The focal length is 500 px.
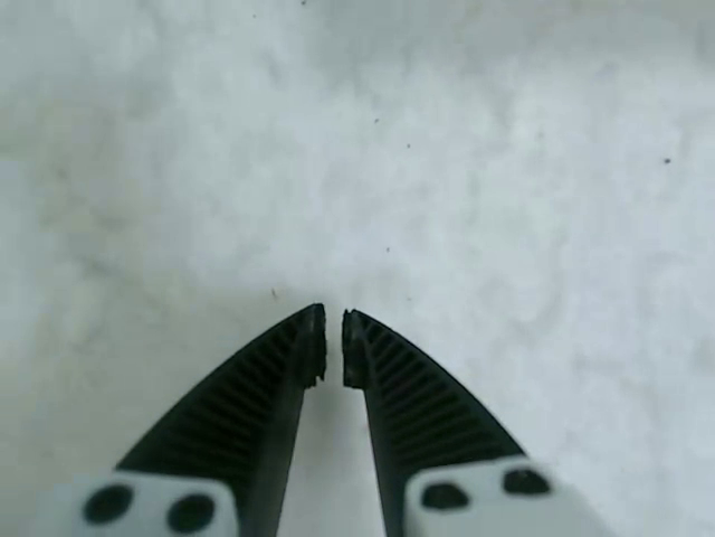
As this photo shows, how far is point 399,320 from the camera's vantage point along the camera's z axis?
127 mm

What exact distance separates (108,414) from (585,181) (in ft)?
0.446

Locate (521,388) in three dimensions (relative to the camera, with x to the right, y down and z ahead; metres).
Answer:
(0.037, 0.029, 0.123)

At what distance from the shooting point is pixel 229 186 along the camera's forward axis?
134 mm

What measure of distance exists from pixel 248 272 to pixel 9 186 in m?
0.073

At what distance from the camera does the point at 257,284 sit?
13.2cm

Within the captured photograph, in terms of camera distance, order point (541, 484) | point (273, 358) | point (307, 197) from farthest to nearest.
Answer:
point (307, 197)
point (273, 358)
point (541, 484)

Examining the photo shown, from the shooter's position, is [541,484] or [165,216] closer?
[541,484]

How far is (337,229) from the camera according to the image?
0.429 ft

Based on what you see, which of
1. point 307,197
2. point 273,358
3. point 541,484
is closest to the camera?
point 541,484

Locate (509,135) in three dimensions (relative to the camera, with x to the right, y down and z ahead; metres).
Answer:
(0.035, -0.034, 0.128)

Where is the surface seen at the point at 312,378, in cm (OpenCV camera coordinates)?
(-1.4, 2.6, 11.8)

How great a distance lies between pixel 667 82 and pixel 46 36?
168mm

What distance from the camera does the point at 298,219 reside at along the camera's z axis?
0.433 ft

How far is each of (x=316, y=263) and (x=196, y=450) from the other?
0.186 feet

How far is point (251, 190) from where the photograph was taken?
0.438 ft

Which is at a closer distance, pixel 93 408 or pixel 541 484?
pixel 541 484

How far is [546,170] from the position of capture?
12.7 cm

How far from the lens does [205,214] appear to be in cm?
13.4

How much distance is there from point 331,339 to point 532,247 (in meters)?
0.056

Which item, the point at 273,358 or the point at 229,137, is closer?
the point at 273,358

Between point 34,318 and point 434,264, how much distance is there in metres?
0.108

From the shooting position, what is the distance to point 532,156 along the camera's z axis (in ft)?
0.417
